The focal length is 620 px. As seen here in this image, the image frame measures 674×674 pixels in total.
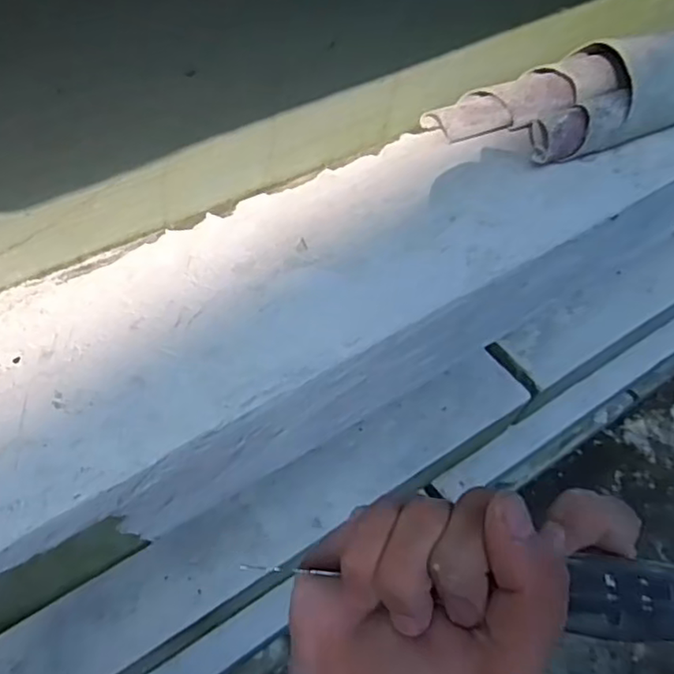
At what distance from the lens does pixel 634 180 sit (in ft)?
1.063

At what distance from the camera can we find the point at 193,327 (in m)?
0.235

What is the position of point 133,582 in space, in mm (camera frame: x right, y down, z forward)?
(-147, 176, 430)

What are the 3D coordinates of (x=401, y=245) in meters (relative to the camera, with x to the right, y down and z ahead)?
(0.026, -0.040, 0.276)

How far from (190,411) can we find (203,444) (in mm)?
13

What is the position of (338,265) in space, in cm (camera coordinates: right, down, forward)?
(-0.1, -3.0, 26.5)

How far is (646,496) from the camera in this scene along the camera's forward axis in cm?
180.6

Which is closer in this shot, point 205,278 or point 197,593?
point 205,278

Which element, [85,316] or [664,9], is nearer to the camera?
[85,316]

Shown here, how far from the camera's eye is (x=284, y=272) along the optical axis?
0.258 meters

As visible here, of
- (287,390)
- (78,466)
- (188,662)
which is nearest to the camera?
(78,466)

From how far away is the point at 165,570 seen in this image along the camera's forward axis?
44.0 cm

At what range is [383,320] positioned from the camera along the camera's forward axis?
0.252 metres

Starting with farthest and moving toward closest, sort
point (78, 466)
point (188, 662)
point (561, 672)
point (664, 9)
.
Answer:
point (561, 672) > point (188, 662) > point (664, 9) > point (78, 466)

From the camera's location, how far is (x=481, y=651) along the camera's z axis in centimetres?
20.5

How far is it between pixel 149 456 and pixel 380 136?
0.192 metres

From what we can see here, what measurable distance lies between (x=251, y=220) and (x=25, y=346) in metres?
0.110

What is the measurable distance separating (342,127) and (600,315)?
1.486ft

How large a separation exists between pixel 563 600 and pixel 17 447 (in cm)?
18.3

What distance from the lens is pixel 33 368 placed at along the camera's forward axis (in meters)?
0.214

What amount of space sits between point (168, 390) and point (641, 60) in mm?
262

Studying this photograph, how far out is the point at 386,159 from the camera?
307 mm
